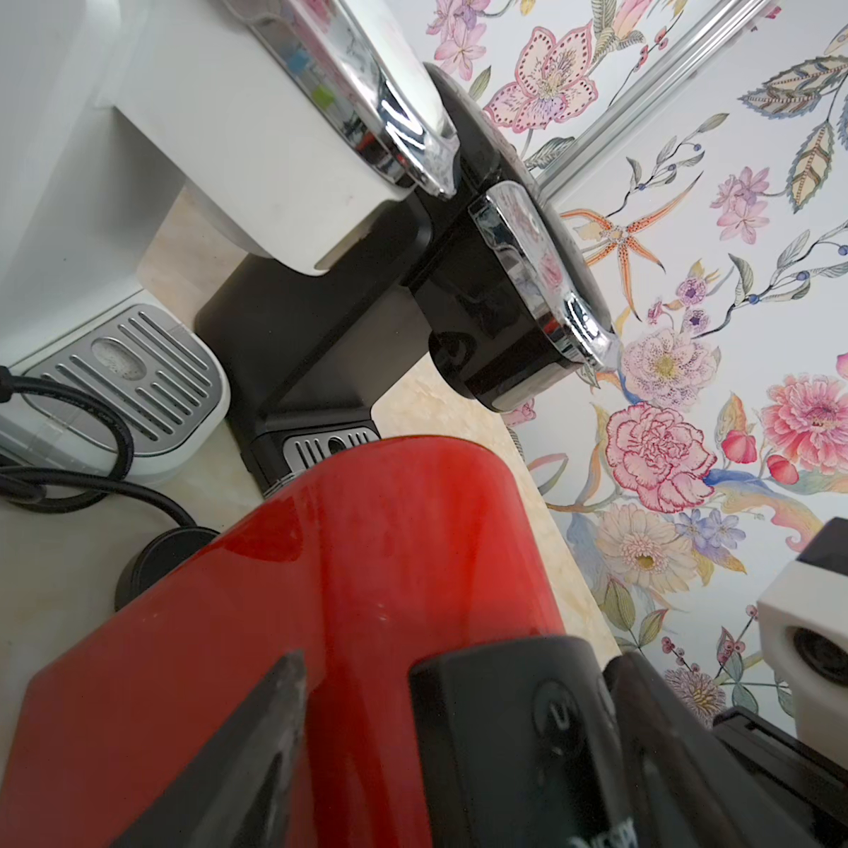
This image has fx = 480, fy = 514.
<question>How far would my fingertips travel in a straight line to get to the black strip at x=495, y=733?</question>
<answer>The black strip at x=495, y=733 is 0.014 m away.</answer>
